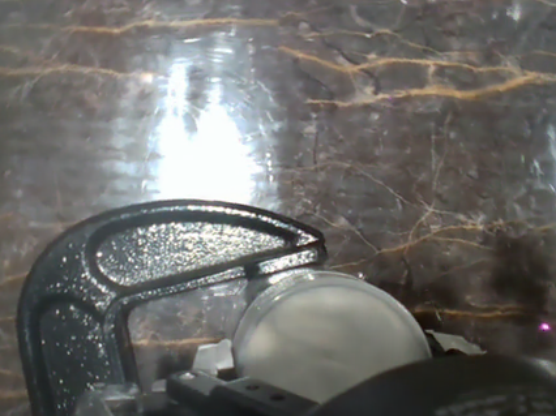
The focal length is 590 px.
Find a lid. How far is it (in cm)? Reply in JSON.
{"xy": [328, 333], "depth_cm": 20.6}
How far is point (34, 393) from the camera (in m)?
0.259
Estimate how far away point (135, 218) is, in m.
0.257
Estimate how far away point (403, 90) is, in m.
0.273
